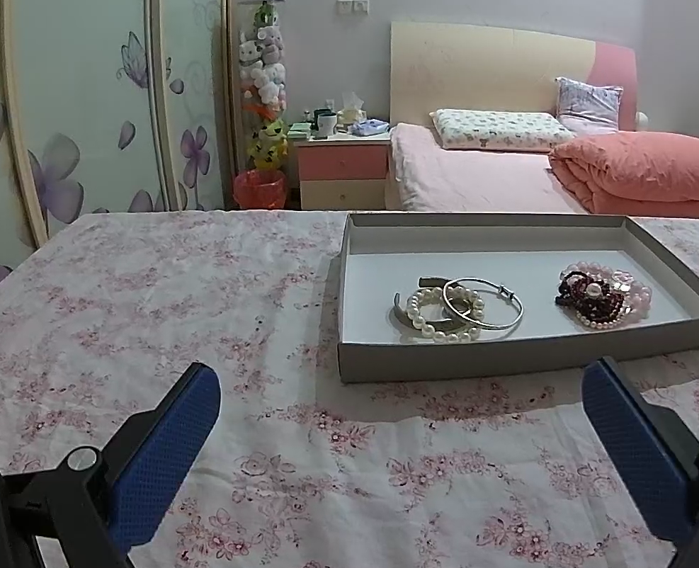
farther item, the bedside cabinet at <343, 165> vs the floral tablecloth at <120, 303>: the bedside cabinet
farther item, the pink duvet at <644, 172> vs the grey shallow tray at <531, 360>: the pink duvet
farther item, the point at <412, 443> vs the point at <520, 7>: the point at <520, 7>
